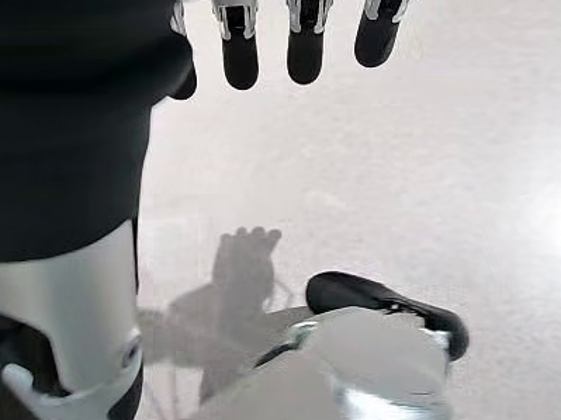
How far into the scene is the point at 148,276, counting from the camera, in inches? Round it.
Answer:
28 in.
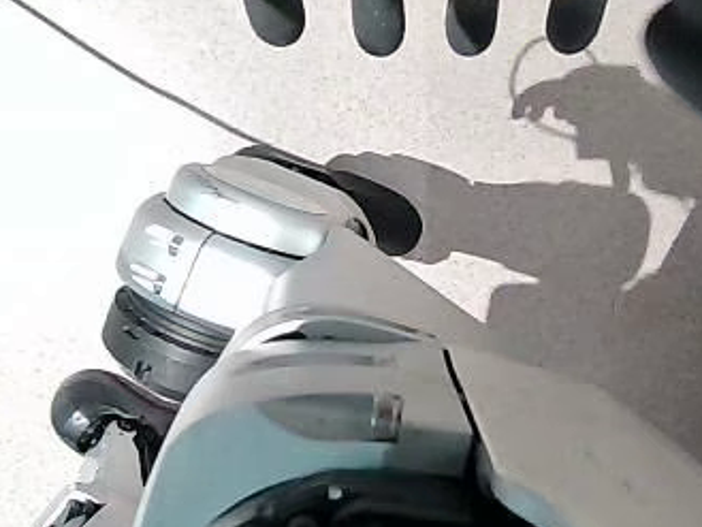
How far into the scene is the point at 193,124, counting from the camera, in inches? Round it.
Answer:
23 in.
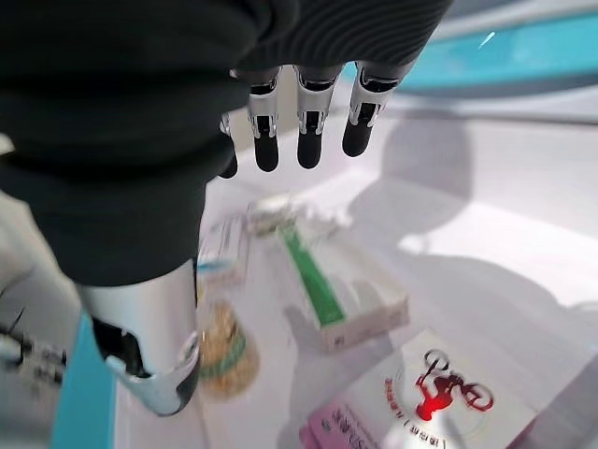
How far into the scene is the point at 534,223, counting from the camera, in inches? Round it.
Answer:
11 in.
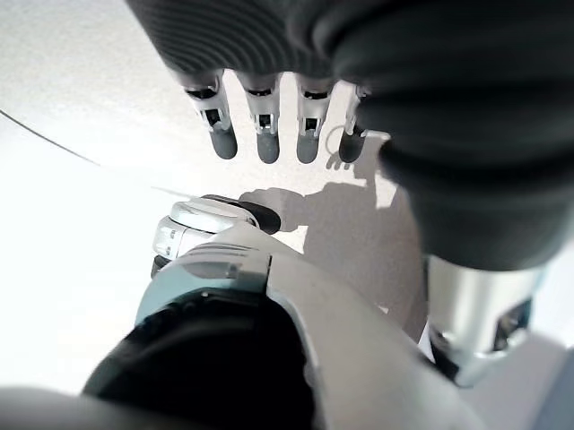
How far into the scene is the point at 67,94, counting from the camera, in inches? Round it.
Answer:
21 in.
